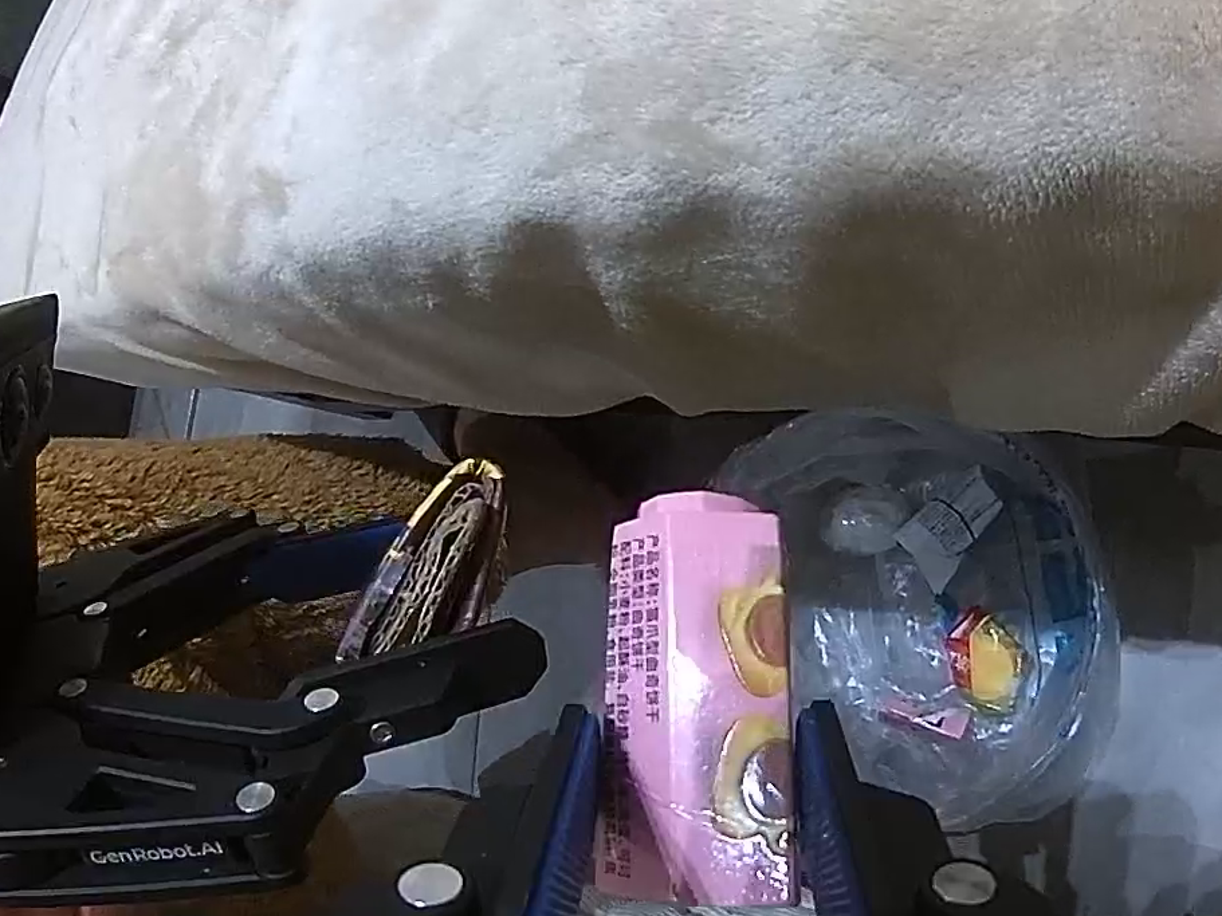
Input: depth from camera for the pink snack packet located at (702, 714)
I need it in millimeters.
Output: 113 millimeters.
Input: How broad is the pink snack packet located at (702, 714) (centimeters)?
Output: 2.7 centimeters.
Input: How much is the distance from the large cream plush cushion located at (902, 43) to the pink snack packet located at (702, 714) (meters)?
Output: 0.117 meters.
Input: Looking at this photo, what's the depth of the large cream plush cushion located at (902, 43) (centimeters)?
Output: 12.3 centimeters.
